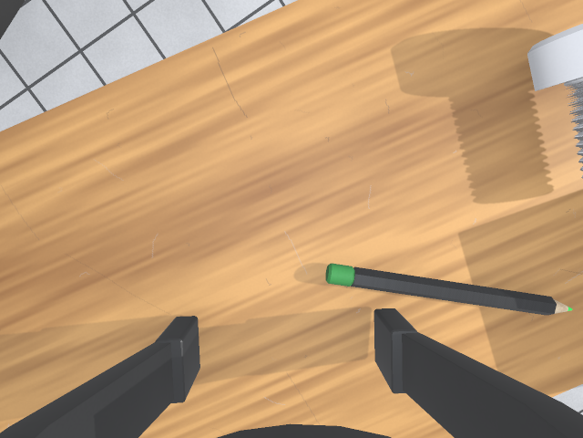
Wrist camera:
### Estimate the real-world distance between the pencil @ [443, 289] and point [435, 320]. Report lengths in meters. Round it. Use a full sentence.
The real-world distance between the pencil @ [443, 289] and point [435, 320] is approximately 0.02 meters.

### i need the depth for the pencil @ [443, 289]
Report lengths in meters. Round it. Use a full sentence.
From where the picture was taken, the pencil @ [443, 289] is about 0.16 meters away.

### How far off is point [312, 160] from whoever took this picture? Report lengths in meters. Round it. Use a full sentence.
The distance from the camera to point [312, 160] comes out to 0.16 meters.

